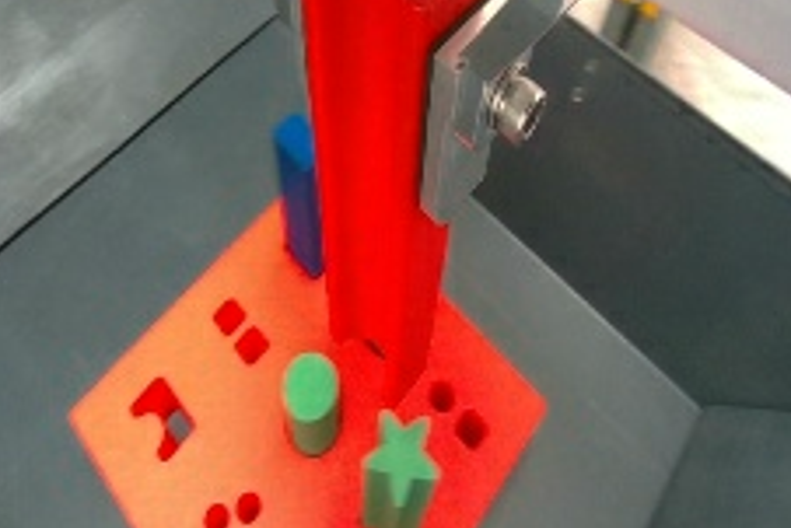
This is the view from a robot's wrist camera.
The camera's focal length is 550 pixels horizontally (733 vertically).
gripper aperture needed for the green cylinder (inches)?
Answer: 1.2
